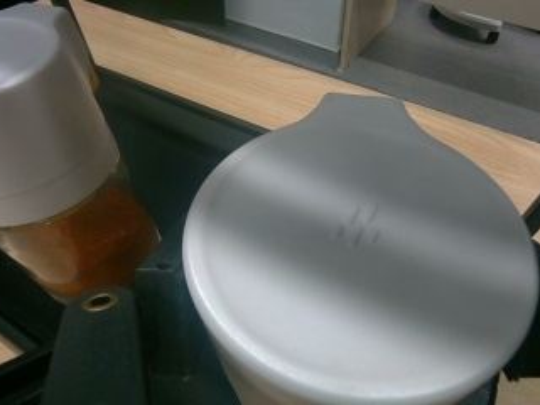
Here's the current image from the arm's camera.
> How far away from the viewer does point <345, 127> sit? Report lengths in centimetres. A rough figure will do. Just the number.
10
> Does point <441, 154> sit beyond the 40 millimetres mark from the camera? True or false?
True.
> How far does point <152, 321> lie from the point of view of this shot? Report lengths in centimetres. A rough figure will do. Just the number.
8
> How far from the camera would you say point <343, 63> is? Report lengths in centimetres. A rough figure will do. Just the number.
171
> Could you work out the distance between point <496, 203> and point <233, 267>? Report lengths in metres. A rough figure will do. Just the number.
0.06
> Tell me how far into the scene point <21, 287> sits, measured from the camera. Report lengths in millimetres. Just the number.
258
